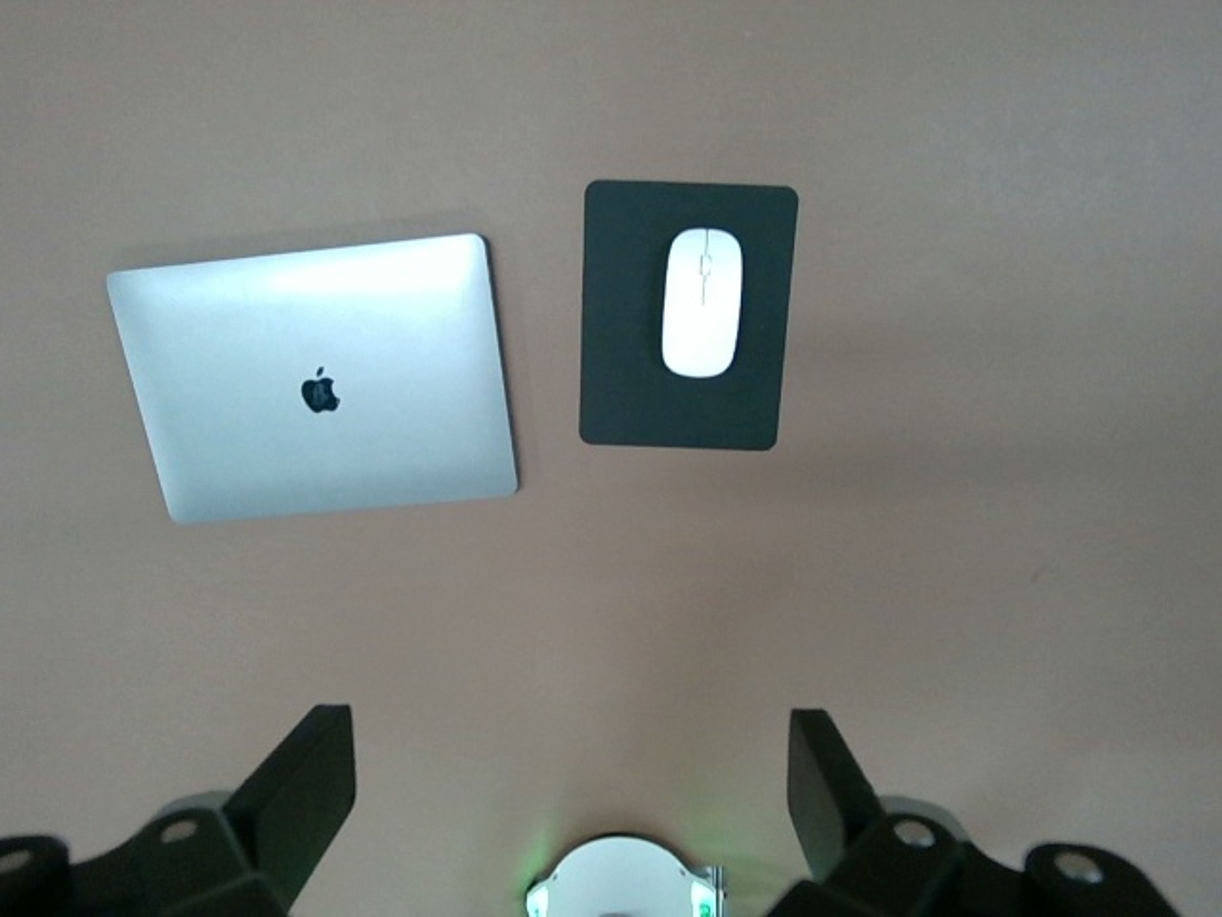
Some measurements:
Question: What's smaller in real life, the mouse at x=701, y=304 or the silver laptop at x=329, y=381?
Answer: the mouse

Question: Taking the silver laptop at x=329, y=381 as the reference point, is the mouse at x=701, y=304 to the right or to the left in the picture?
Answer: right

